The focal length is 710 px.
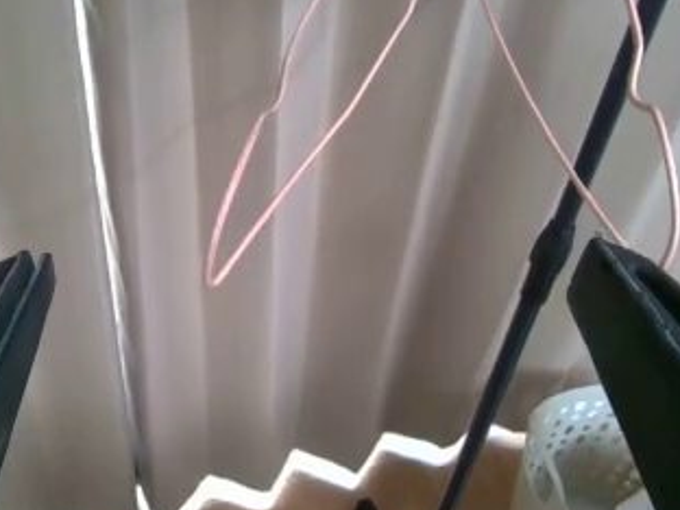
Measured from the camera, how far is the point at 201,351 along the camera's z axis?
103.5cm

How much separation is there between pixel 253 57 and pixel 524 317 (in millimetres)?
389

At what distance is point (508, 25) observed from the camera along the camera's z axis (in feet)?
2.896

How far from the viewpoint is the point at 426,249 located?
1027 mm

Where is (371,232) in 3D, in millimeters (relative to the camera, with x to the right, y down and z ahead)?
(41, -31, 1000)

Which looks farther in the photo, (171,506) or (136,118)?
(171,506)

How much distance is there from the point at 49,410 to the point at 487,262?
0.700 meters

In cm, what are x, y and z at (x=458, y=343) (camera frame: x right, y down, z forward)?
(20.4, 15.5, 126.5)

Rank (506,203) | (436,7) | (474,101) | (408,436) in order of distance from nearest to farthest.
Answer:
(436,7), (474,101), (506,203), (408,436)

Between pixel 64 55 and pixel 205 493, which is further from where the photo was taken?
pixel 205 493

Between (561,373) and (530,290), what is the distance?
749 mm

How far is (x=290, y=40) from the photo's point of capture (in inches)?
29.21

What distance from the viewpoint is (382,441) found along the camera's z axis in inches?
58.18

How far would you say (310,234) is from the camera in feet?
3.211

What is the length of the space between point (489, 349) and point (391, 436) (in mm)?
321

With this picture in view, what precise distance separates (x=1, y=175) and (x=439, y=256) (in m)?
0.647

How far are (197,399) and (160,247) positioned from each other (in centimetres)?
35.8

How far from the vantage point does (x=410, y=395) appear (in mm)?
1345

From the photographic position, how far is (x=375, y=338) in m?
1.133

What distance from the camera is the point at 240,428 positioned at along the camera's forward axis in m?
1.184

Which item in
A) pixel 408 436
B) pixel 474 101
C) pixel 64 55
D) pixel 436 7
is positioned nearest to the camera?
pixel 64 55

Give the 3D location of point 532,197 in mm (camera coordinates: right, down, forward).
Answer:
(274, -82, 1070)
